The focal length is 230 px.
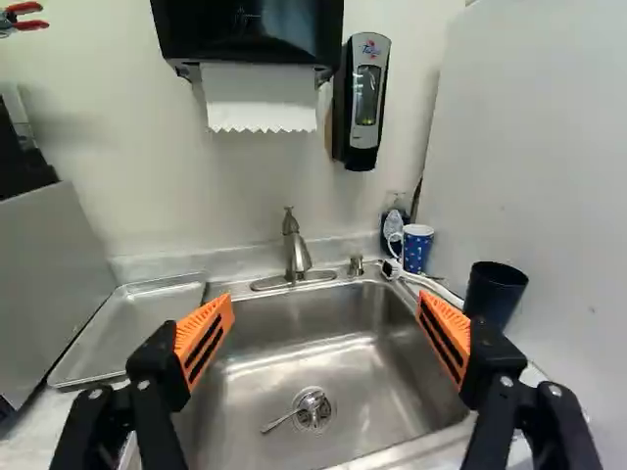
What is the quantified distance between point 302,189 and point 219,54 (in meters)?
0.384

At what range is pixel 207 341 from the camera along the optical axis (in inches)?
5.67

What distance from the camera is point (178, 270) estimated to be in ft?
2.274

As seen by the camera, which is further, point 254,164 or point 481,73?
point 254,164

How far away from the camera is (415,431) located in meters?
0.518

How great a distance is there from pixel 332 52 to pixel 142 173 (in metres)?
0.534

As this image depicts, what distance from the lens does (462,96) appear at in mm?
551

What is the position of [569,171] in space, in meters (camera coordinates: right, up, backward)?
(0.396, 0.116, -0.364)

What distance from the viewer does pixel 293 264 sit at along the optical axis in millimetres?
470

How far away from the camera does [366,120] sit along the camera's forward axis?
58.3 centimetres

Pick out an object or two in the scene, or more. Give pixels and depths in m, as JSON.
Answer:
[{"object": "faucet", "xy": [296, 247], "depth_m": 0.478}, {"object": "spoon-like utensil", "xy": [283, 420], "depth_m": 0.561}, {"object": "steel sink", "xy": [392, 377], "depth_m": 0.634}, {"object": "soap dispenser", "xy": [362, 102], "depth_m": 0.562}, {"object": "dark cup", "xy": [495, 294], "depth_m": 0.418}, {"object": "metal tray", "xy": [137, 328], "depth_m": 0.559}]

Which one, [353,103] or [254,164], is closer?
[353,103]

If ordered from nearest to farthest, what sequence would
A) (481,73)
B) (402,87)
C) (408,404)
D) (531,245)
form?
1. (531,245)
2. (481,73)
3. (408,404)
4. (402,87)

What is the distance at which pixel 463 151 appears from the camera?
22.28 inches

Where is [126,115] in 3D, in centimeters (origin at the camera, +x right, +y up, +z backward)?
(-45.4, 30.0, -53.3)

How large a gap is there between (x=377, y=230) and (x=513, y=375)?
2.405ft

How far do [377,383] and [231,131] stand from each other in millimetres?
768

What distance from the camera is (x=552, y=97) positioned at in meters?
0.376
